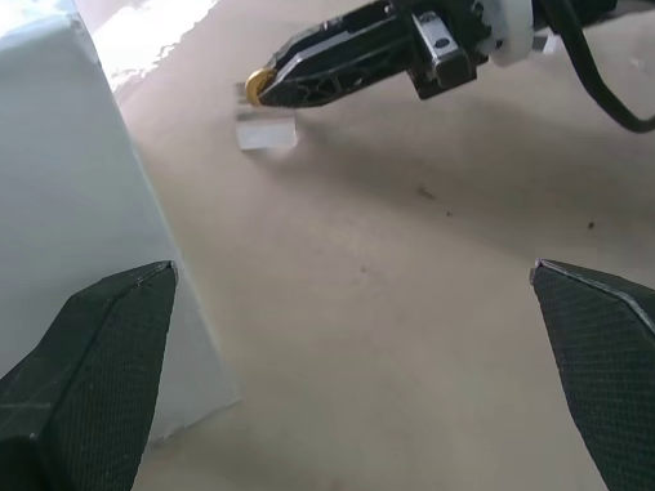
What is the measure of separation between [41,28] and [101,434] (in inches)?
2.28

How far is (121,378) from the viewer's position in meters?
0.072

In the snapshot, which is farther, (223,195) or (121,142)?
(223,195)

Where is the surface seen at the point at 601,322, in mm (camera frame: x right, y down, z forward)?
(42, 12, 79)

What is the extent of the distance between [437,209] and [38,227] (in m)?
0.170

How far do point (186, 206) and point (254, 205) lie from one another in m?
0.031

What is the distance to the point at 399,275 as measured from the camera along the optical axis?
0.664 feet

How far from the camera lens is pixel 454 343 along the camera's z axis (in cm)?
18.3

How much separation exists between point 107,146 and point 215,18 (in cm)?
27.2

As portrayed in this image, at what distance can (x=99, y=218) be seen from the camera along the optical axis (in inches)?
3.54

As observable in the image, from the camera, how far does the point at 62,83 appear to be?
0.075 meters

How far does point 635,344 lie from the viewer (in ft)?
0.231

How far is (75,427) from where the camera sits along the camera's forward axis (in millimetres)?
59

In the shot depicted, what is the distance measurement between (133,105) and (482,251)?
0.642 feet

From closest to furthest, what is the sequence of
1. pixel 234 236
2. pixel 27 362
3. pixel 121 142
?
pixel 27 362, pixel 121 142, pixel 234 236

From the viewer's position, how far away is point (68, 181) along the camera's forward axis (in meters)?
0.083

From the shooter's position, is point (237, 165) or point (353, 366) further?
point (237, 165)

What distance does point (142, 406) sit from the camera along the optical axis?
0.261 feet

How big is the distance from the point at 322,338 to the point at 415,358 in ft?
0.111

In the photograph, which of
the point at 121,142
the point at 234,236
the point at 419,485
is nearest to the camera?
the point at 121,142

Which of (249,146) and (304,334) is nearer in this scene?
(304,334)

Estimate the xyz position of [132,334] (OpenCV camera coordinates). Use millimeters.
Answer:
(-30, 14, 76)

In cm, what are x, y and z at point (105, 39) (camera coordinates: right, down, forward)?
(-13.8, -12.9, 31.0)
